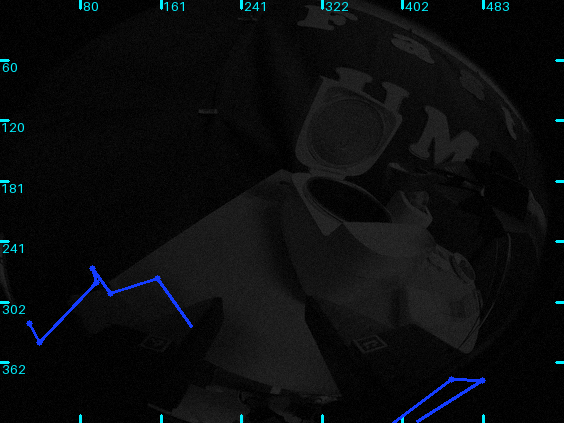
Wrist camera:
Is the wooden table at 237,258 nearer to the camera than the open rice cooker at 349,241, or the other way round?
open rice cooker
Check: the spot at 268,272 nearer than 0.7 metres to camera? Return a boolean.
true
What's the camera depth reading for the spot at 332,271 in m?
0.243
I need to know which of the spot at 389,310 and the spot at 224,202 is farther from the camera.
spot at 224,202
